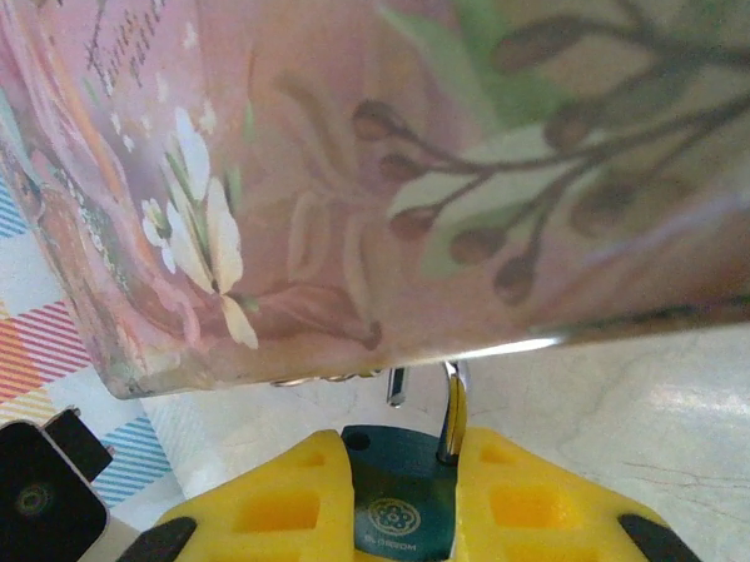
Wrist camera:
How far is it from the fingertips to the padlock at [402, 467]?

roughly 0.5in

